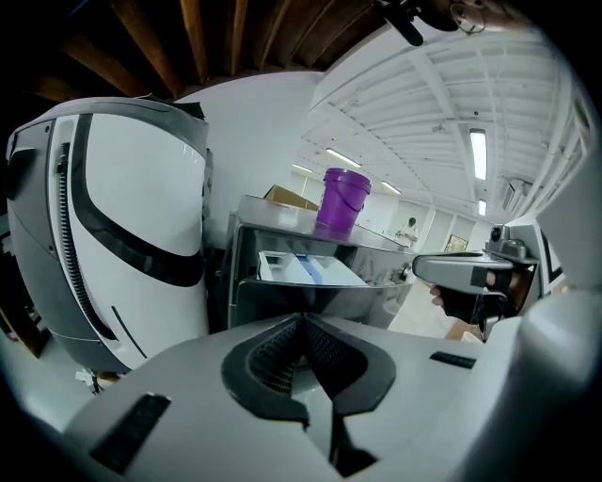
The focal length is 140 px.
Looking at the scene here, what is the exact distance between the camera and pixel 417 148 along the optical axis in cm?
198.7

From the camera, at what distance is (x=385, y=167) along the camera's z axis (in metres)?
3.415

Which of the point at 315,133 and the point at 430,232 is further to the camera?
the point at 430,232

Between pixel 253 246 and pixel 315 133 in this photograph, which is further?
pixel 315 133

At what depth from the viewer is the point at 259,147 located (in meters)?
1.303

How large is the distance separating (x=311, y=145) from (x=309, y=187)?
3.191 m

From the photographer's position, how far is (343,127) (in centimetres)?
221.3

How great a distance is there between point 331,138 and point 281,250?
3886 mm

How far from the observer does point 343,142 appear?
300.8 centimetres

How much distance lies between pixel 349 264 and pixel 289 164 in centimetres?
162.6

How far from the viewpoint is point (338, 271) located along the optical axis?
0.705 ft

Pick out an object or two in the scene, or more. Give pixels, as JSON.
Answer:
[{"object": "open drawer", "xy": [306, 267]}]

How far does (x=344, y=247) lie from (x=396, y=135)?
3083mm

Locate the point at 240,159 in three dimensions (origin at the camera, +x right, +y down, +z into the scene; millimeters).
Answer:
(-624, -840, 1280)

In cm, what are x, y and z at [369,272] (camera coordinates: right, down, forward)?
(15.0, 7.0, 29.0)

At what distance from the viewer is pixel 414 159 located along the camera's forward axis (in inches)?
95.04

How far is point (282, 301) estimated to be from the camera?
10.5 centimetres

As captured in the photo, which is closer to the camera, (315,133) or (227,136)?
(227,136)
